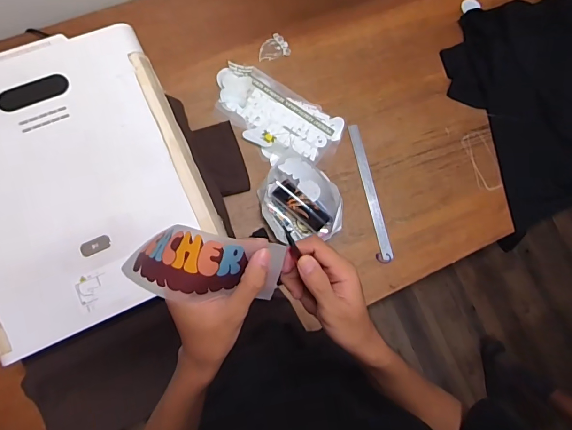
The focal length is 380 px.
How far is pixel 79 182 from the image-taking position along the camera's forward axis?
0.659 meters

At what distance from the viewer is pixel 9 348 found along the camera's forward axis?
1.979ft

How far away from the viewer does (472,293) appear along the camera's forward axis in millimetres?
1770

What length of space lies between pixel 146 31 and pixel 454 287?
1567mm

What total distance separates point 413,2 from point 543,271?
4.814 feet

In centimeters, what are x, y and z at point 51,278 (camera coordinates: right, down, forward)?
(-38.7, 10.4, 62.1)

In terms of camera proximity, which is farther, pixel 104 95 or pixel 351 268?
pixel 104 95

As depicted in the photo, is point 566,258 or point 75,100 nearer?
point 75,100

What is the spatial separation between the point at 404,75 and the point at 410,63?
0.136 ft

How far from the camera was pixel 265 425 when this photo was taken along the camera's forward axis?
753 mm

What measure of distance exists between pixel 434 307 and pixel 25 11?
5.825ft

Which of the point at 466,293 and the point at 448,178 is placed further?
the point at 466,293

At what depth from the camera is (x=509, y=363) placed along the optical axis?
1713 millimetres

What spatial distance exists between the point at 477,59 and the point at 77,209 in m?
1.024

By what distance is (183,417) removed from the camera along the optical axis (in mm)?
351

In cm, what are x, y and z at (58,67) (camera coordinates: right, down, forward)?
(-41.4, -26.9, 68.6)

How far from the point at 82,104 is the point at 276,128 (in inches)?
16.15

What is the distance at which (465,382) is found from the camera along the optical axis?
1648mm

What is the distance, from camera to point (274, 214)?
848mm

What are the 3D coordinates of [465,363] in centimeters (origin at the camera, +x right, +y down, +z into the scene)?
(79.3, 65.8, 166.4)

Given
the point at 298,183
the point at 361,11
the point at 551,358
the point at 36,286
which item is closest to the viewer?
the point at 36,286

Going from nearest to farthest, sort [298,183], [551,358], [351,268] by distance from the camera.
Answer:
1. [351,268]
2. [298,183]
3. [551,358]

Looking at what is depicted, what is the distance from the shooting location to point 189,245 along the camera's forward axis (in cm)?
30.5
